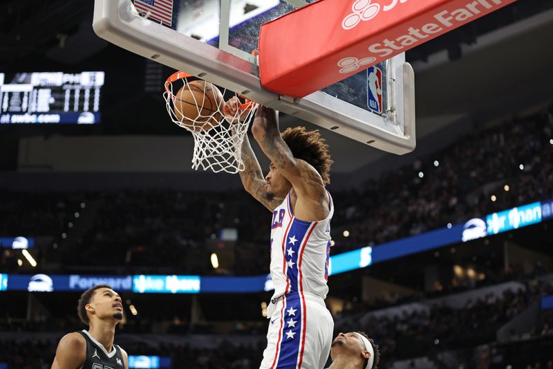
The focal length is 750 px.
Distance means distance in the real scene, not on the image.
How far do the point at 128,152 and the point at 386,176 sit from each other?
29.8ft

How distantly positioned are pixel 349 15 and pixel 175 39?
0.86 meters

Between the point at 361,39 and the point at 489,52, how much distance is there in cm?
1668

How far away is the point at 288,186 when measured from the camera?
4203 millimetres

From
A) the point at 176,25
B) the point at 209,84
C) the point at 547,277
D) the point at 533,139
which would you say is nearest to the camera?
the point at 176,25

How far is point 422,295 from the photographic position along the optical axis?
61.0ft

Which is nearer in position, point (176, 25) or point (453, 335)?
point (176, 25)

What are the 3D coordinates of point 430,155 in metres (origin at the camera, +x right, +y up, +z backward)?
(4.54, 0.86, -22.22)

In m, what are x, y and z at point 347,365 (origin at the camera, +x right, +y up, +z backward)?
(0.43, -1.09, -4.53)

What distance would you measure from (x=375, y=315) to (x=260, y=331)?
11.1 feet

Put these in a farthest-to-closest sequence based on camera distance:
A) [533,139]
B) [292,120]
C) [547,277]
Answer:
[292,120] > [533,139] > [547,277]

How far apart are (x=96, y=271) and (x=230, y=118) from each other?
59.0 feet

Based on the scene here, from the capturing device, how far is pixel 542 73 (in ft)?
66.2

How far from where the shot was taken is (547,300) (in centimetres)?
1479

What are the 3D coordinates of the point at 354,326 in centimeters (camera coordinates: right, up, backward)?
(195, -355, -1888)

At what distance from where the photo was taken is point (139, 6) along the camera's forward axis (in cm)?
345

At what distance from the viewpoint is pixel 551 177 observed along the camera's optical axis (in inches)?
643

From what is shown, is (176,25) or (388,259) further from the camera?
(388,259)

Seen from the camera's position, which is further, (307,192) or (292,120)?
(292,120)

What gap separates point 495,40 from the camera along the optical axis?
61.4 feet

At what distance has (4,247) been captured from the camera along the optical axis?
73.9 feet

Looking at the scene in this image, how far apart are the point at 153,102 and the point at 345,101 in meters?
17.4

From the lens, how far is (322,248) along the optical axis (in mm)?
3822
